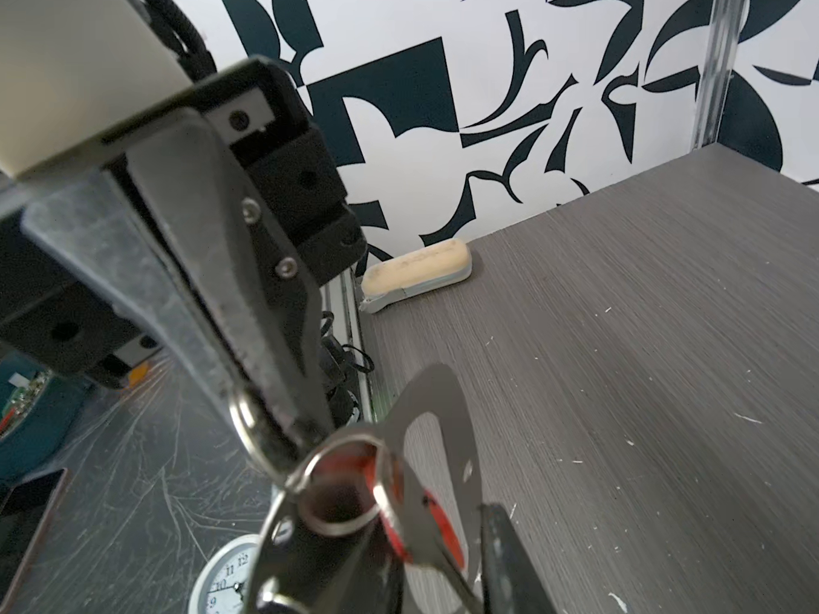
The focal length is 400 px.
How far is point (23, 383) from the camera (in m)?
0.687
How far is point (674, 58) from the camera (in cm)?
70.8
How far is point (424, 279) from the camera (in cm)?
63.4
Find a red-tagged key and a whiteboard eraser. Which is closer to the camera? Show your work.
Red-tagged key: pixel (440, 519), depth ≈ 9.3 cm
Whiteboard eraser: pixel (418, 269), depth ≈ 63.9 cm
Depths: 9.3 < 63.9
Closer to the camera: red-tagged key
